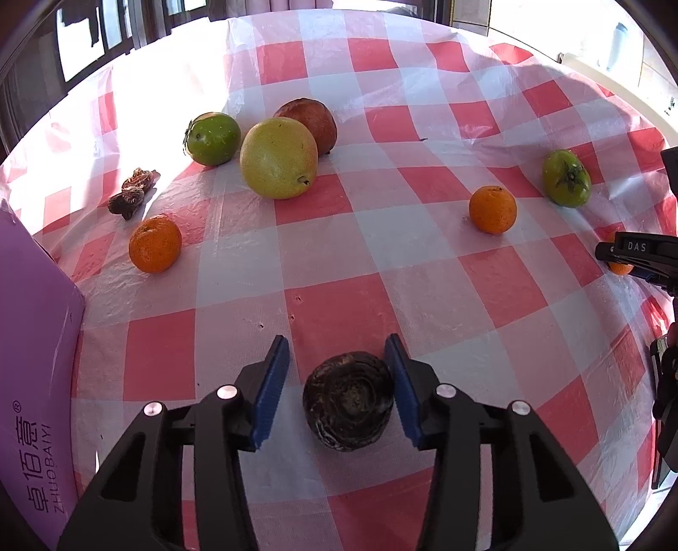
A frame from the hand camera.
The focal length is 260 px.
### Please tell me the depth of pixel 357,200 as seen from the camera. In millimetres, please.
188

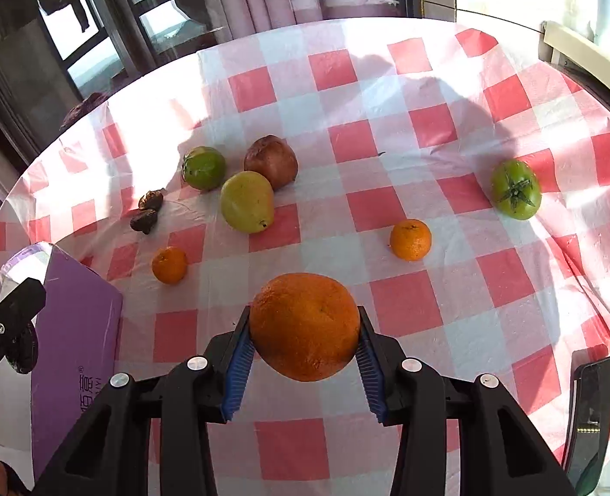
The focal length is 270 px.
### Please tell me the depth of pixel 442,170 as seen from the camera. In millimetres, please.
282

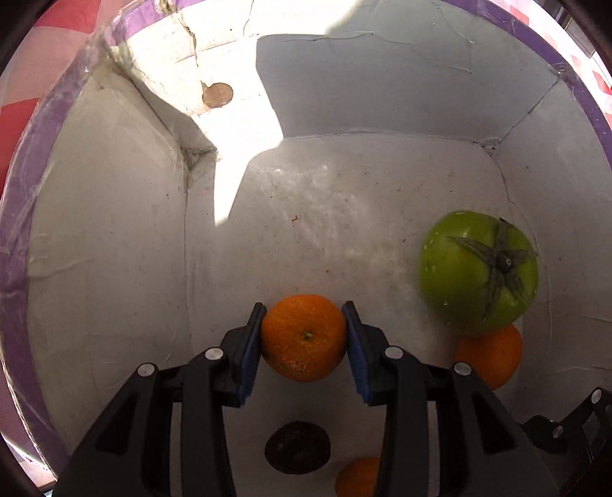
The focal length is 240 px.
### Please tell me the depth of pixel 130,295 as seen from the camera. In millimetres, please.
80

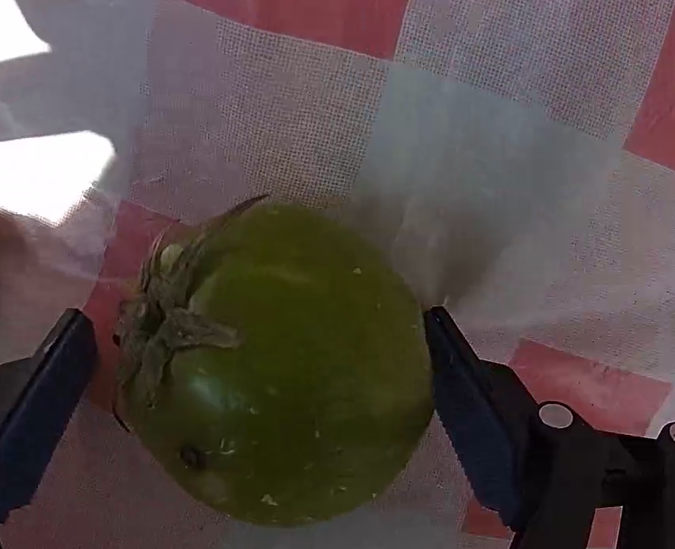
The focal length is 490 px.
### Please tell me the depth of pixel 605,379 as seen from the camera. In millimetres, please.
122

